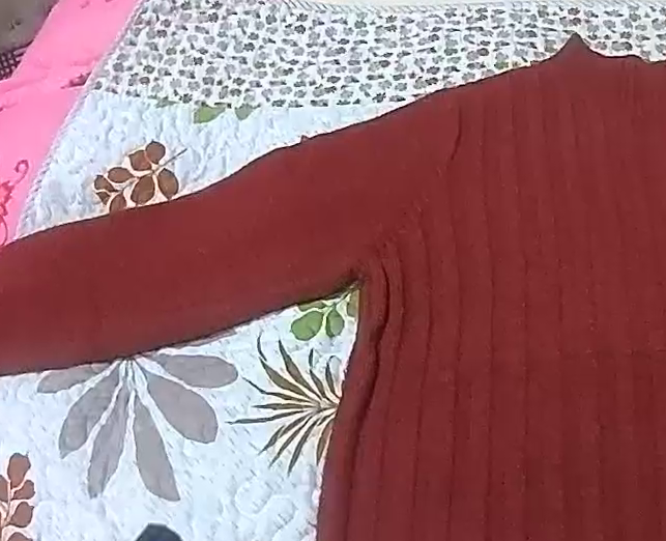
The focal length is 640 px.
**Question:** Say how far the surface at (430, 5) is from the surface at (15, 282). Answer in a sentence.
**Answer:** In the real scene, the surface at (430, 5) and the surface at (15, 282) are separated by 49.5 cm, point to point.

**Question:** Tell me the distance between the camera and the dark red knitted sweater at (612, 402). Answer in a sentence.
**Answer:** Along the camera's viewing axis, the dark red knitted sweater at (612, 402) is 36.4 cm out.

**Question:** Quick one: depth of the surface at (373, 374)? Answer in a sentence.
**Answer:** Measured from the camera, the surface at (373, 374) is 41.8 cm away.

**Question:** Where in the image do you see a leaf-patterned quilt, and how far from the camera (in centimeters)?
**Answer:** (178, 402), 43.5 cm

